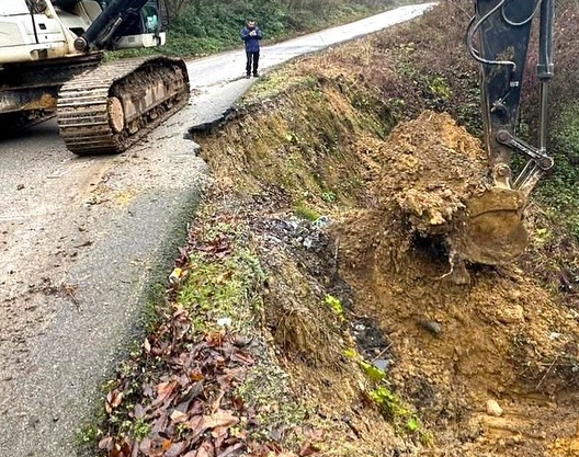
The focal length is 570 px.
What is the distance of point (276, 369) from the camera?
12.1 ft

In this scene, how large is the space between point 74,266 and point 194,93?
695 cm

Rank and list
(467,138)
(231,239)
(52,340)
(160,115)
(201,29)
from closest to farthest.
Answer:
(52,340), (231,239), (160,115), (467,138), (201,29)

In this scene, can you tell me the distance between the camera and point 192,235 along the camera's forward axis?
5234 mm

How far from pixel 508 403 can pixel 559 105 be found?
27.9 ft

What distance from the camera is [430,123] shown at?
12.6 m

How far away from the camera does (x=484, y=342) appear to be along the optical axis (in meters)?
6.23

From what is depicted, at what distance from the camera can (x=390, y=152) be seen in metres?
11.3

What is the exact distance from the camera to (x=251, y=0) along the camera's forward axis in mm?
27711

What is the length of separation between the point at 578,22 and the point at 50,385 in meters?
13.2

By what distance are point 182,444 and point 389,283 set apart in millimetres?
4064

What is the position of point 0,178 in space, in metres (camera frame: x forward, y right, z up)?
(6.88, -3.41, 0.64)

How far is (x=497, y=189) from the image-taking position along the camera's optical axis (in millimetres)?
6289

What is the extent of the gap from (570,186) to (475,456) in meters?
7.80

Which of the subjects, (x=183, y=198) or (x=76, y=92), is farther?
(x=76, y=92)

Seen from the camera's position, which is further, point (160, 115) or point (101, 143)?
point (160, 115)

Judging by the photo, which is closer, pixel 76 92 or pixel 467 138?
pixel 76 92

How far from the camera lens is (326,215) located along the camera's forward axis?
796 centimetres

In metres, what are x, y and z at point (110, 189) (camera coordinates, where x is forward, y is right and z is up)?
(6.15, -1.89, 0.45)

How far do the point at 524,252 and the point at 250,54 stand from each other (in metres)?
7.85

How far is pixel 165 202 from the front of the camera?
5753mm

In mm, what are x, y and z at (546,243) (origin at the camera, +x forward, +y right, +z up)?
(8662, 3936, -195)

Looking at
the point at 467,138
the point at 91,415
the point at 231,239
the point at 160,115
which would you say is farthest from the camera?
the point at 467,138
